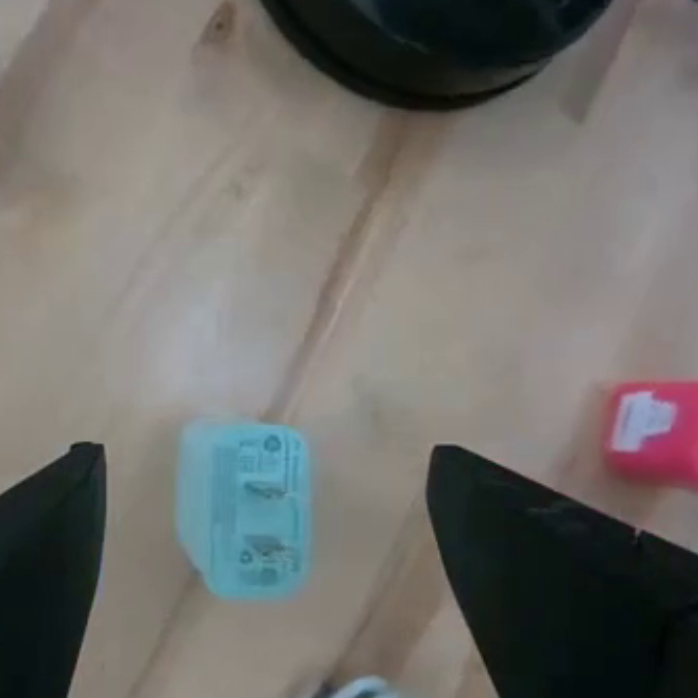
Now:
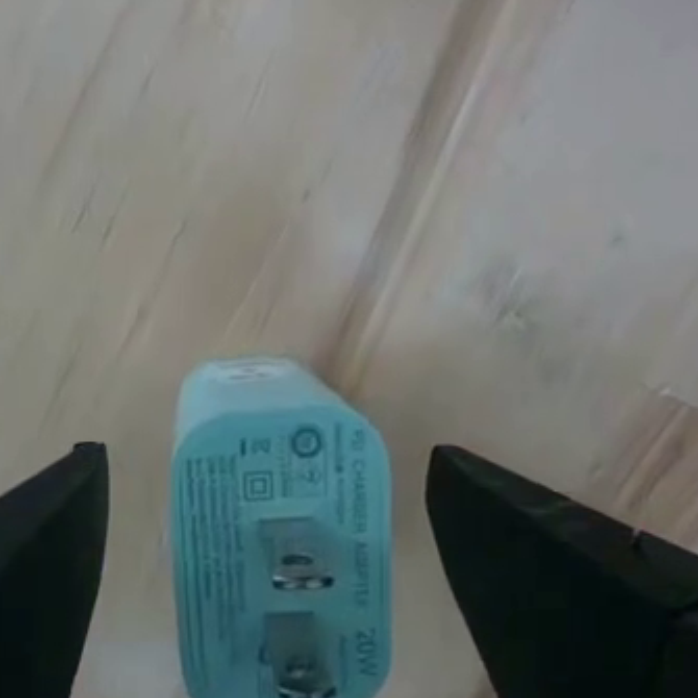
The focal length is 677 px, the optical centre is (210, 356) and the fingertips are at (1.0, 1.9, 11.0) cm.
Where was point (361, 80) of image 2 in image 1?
[293, 268]
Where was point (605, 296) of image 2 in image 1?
[423, 400]
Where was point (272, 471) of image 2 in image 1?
[254, 457]
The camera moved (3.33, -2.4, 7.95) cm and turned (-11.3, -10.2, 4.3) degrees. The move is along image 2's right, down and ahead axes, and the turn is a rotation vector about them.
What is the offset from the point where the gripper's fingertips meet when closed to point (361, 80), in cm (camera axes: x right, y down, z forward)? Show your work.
In image 1: (293, 268)
Lens distortion: small
With the camera's turn undone = (293, 268) rotated by (11.3, 10.2, -4.3) degrees = (414, 109)
Shift in x = 414 - 361 = 53 px
Pixels from centre = 414 - 210 = 204 px
Depth = (focal length * move right - pixels from centre * move ahead) / shift = (677 * 3.33 - 204 * 7.95) / 53 = (2254.41 - 1621.8) / 53 = 632.61 / 53 = 11.9 cm
Right of the camera = (x - centre x) * depth / focal length = (361 - 210) * 11.9 / 677 = 2.7 cm
Down from the camera = (y - centre y) * depth / focal length = (80 - 356) * 11.9 / 677 = -4.9 cm
From the fingertips = (right, down, depth) - fingertips = (2.7, -4.9, 11.9) - (1.0, 1.9, 11.0) = (1.7, -6.8, 0.9) cm
Would the fingertips close on that exact spot? no
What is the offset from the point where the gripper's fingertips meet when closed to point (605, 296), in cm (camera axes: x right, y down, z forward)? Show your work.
In image 1: (423, 400)
Lens distortion: small
With the camera's turn undone = (423, 400) rotated by (11.3, 10.2, -4.3) degrees = (566, 241)
Shift in y = 241 - 296 = -55 px
Pixels from centre = 241 - 356 = -115 px
Depth = (focal length * move down - pixels from centre * move ahead) / shift = (677 * (-2.4) - (-115) * 7.95) / (-55) = (-1624.8 - (-914.25)) / (-55) = -710.55 / (-55) = 12.9 cm
Right of the camera = (x - centre x) * depth / focal length = (605 - 210) * 12.9 / 677 = 7.5 cm
Down from the camera = (y - centre y) * depth / focal length = (296 - 356) * 12.9 / 677 = -1.1 cm
From the fingertips = (right, down, depth) - fingertips = (7.5, -1.1, 12.9) - (1.0, 1.9, 11.0) = (6.5, -3.0, 1.9) cm
Would the fingertips close on that exact spot? no
